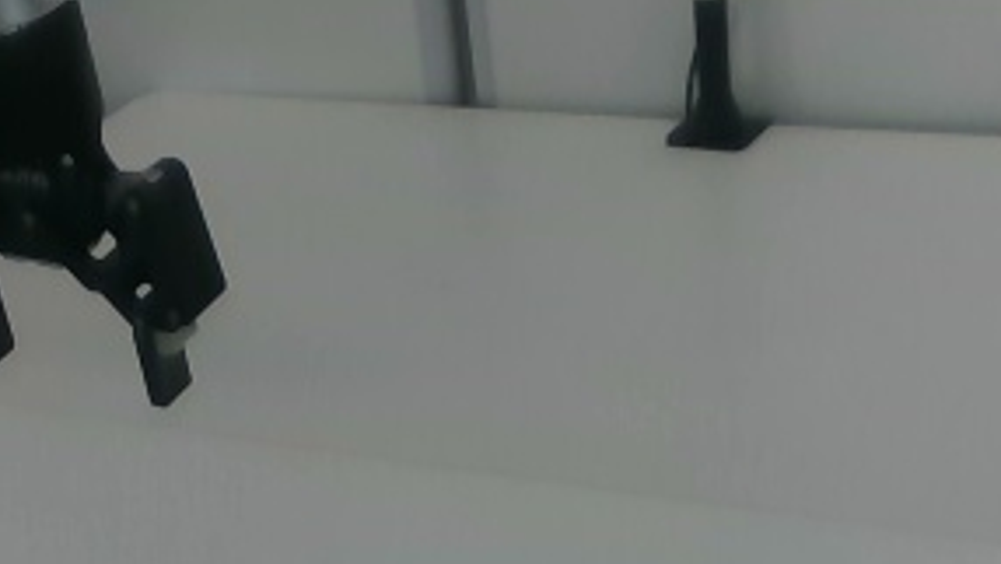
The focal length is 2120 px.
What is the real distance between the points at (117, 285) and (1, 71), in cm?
9.7
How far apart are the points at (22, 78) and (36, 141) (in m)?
0.025
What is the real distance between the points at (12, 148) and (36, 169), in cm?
2.6
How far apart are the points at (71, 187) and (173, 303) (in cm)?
5.8
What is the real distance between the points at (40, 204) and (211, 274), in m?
0.070
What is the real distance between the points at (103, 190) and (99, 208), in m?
0.007
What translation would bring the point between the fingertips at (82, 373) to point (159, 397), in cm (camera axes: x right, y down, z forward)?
3.6, 1.3, -3.1
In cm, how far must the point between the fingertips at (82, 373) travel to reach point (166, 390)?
5.0
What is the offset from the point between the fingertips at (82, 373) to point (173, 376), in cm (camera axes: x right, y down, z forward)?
4.2, 0.5, -3.7
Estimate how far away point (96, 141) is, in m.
0.807
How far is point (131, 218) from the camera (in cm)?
79.9
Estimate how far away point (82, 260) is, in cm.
82.0
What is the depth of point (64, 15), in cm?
78.4
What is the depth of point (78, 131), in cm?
79.6
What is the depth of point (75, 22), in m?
0.785
